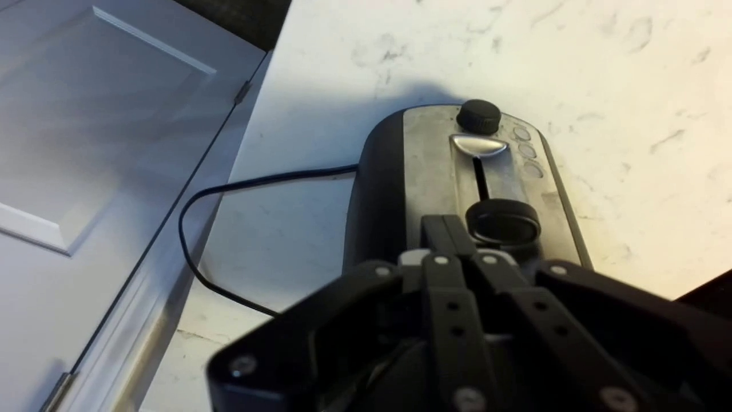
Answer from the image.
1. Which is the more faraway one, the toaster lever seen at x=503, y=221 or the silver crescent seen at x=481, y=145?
silver crescent
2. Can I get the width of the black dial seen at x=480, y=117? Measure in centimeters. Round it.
3
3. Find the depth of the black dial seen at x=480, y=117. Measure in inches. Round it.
11
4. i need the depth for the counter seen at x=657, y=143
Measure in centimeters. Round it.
34
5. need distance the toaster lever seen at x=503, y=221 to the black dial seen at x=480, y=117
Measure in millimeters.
89
